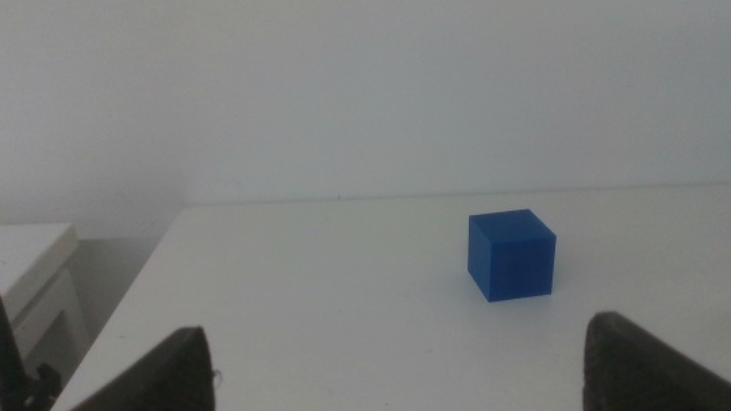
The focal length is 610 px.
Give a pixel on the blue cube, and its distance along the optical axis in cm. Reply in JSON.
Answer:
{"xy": [511, 254], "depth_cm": 44.5}

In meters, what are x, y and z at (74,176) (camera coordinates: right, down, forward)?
(-0.299, -0.030, 0.644)

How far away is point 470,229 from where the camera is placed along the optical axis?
478 millimetres

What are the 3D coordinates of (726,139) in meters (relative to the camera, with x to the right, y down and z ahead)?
(0.369, -0.067, 0.620)

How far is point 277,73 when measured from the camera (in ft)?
1.957

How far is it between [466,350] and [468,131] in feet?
0.893

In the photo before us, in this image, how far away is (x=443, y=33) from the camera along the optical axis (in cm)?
57.9

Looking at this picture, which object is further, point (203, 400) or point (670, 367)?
point (203, 400)

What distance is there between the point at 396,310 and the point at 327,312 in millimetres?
52

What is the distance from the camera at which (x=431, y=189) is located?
647mm

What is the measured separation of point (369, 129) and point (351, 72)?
6.0 centimetres

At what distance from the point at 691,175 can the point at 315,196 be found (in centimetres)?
39.6

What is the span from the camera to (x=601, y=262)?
0.506 m

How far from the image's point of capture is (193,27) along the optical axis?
0.580 m

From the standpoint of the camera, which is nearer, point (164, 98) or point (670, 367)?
point (670, 367)

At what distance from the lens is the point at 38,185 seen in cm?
64.8

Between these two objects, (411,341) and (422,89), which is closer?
(411,341)

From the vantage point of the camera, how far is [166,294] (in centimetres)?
50.0
